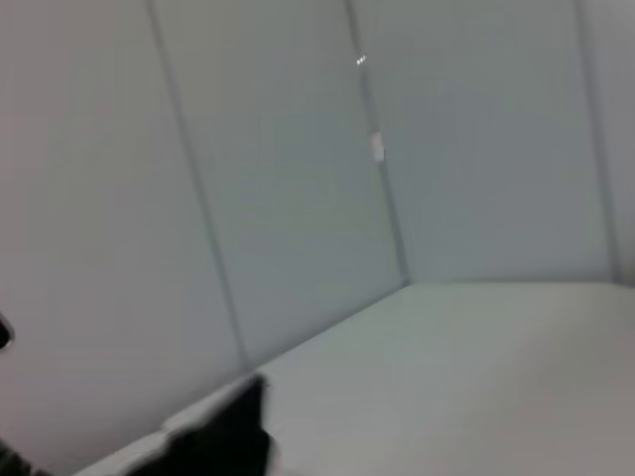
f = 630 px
### How far back from the lens is pixel [201, 55]? Use a full sentence.
Measured from the camera, pixel [201, 55] is 38.4 inches away.

### Is the distance from the camera to pixel [170, 404] smaller than the distance from the camera to pixel [344, 41]? Yes or no?
Yes

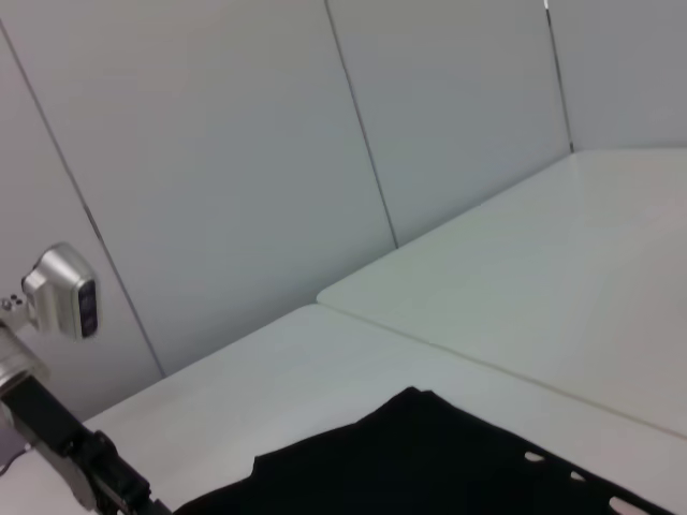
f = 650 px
### How far back from the lens is pixel [671, 326]? Use a full sentence.
Measured from the camera, pixel [671, 326] is 23.2 inches away.

### Is the distance from the camera to pixel [237, 20] smaller than the distance from the camera to pixel [459, 57]? Yes or no?
Yes

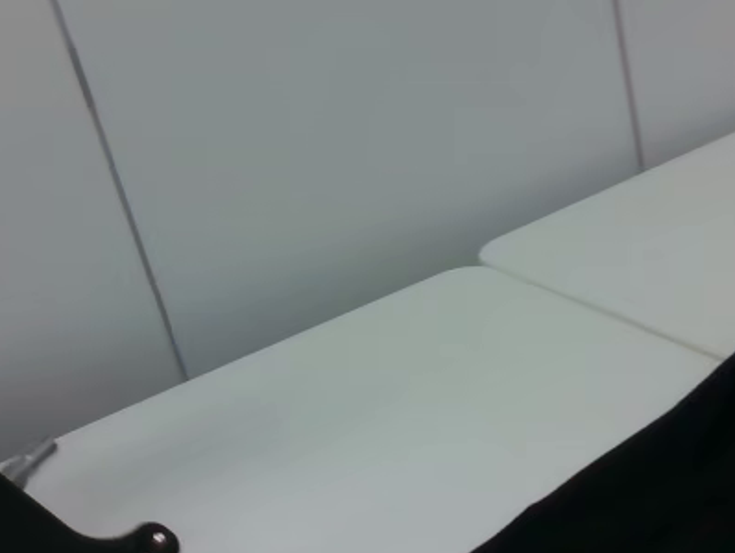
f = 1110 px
### How far back from the lens is pixel [320, 515]? Use a full sentence.
Measured from the camera, pixel [320, 515] is 21.9 inches away.

### Is the distance from the camera to pixel [588, 174] smaller than the distance from the camera to pixel [87, 442]? Yes or no?
No

